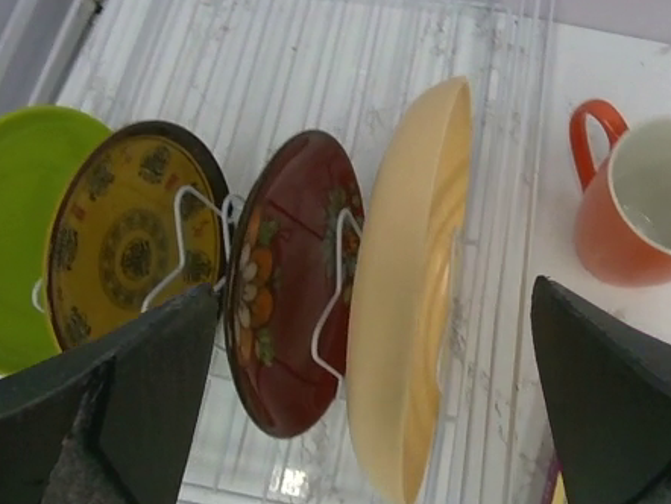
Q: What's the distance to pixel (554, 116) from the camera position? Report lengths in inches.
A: About 16.6 inches.
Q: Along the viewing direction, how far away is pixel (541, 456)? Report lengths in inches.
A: About 14.0 inches.
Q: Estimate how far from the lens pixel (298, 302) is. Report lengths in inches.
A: About 12.2 inches.
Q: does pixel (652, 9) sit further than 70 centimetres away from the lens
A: No.
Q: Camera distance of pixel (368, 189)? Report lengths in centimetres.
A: About 41.7 centimetres.
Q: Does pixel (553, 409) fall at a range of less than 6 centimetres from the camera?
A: No.
